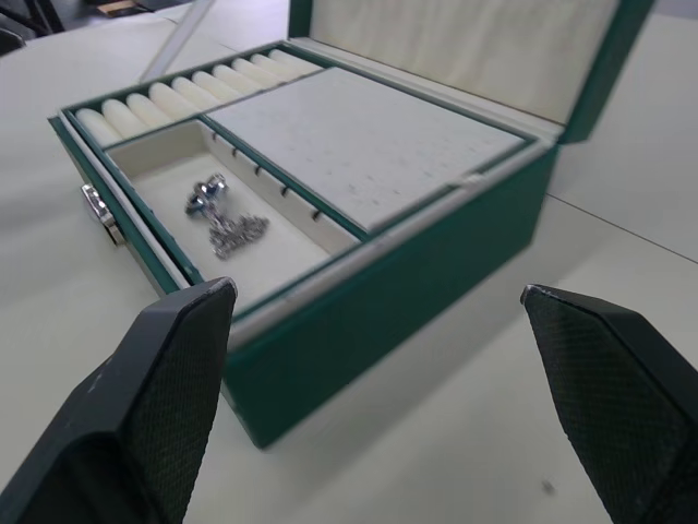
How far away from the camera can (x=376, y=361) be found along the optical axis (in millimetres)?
179

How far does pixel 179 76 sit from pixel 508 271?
24.0 cm

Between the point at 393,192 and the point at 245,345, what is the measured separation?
8.0 centimetres

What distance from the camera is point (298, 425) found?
0.164m

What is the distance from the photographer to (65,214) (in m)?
0.276

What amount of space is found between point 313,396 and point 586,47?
0.192 metres

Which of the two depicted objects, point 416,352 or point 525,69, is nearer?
point 416,352

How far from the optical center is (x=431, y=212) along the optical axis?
154 millimetres

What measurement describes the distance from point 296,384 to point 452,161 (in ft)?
0.355

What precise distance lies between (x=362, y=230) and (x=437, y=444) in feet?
0.269

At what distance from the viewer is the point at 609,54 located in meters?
0.169

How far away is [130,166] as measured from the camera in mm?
221

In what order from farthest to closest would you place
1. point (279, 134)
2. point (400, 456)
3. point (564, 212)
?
point (564, 212), point (279, 134), point (400, 456)

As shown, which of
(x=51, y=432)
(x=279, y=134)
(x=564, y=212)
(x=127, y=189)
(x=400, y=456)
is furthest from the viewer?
(x=564, y=212)

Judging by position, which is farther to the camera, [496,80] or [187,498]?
[496,80]

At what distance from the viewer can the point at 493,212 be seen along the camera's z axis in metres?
0.177

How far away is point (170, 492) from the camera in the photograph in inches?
2.60

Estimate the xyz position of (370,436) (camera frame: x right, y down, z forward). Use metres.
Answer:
(0.009, 0.064, 0.160)

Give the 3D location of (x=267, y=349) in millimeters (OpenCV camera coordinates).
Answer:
(-23, 25, 127)

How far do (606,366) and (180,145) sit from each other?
222 mm

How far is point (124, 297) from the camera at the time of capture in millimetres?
220

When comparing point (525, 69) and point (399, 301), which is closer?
point (399, 301)

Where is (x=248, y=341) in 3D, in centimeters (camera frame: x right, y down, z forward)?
(-2.8, 2.2, 12.2)
